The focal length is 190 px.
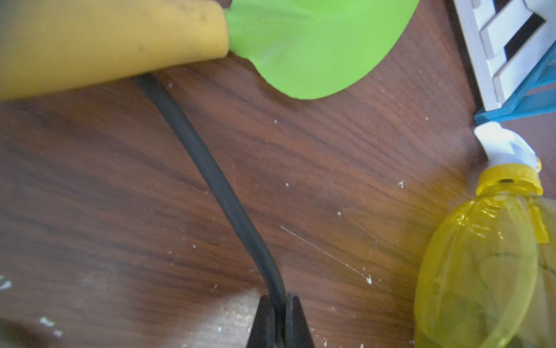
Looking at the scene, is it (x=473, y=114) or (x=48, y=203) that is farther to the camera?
(x=473, y=114)

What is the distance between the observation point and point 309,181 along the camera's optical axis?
11.0 cm

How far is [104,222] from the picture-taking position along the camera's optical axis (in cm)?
7.7

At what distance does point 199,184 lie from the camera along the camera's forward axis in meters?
0.09

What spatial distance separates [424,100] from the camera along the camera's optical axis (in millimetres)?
141

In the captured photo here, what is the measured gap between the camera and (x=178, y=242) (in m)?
0.09

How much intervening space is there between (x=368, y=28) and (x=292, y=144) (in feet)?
0.22

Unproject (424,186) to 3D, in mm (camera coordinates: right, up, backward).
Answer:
(112, 1, -149)

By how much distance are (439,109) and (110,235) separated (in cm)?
21.7

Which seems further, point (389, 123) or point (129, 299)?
point (389, 123)

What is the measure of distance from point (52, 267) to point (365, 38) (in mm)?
166

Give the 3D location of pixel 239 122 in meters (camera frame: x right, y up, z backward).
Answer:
(-0.018, 0.029, -0.094)

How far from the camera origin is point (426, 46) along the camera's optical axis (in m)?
0.14

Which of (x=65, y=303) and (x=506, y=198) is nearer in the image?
(x=65, y=303)

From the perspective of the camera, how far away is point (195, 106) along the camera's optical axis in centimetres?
8.6

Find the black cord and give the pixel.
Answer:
(211,171)

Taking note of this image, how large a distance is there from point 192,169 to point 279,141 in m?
0.04

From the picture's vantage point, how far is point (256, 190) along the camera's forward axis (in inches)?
3.94
